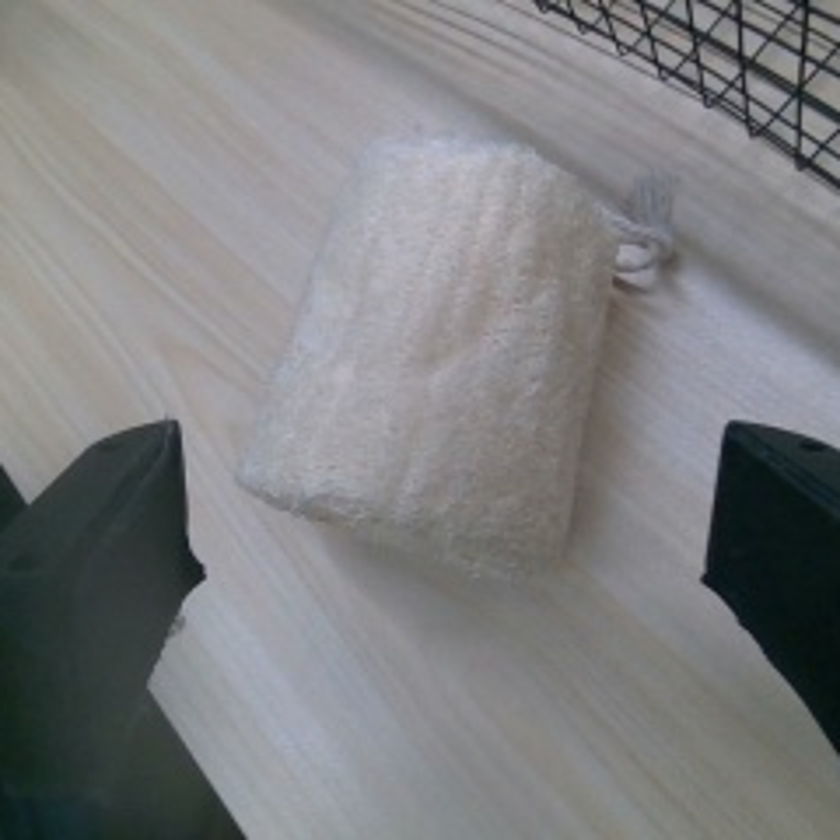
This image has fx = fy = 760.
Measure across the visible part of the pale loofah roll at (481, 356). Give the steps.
True size ≈ 5.8 cm
Edges: (309, 294), (589, 395)
Size in the image = sqrt((589 - 309)^2 + (395 - 294)^2) = 298 px
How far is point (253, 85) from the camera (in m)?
0.24
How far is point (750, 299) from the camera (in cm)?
16.6
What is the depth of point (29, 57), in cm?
30.2
